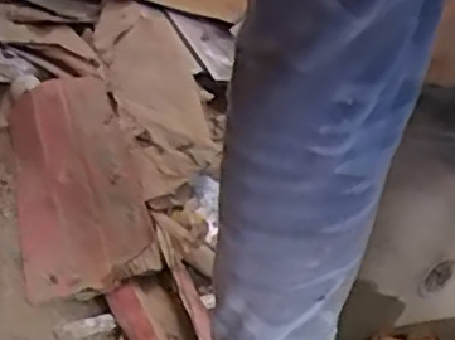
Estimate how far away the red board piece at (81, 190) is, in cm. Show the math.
Edge pixels: (62, 77), (98, 293)
True size ≈ 28.4 cm
Apparent size = √((98 - 62)² + (293 - 77)²) = 219 px
Focal length ≈ 780 px
Depth = focal length · true size / apparent size = 780 · 28.4 / 219 = 101.2 cm
